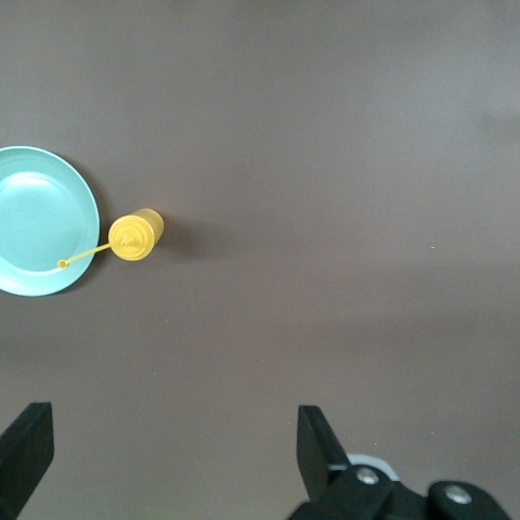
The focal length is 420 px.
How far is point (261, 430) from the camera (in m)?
0.629
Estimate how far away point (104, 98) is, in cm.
54.4
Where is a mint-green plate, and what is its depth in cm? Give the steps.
Location: (24, 211)
Opposite edges: (26, 146), (26, 295)
Span in pixels = 295 - 146 = 149 px
Actual span ≈ 19.8 cm
Distance from the camera = focal length × actual span / span in pixels = 420 × 19.8 / 149 = 55.8 cm
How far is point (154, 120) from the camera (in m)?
0.548
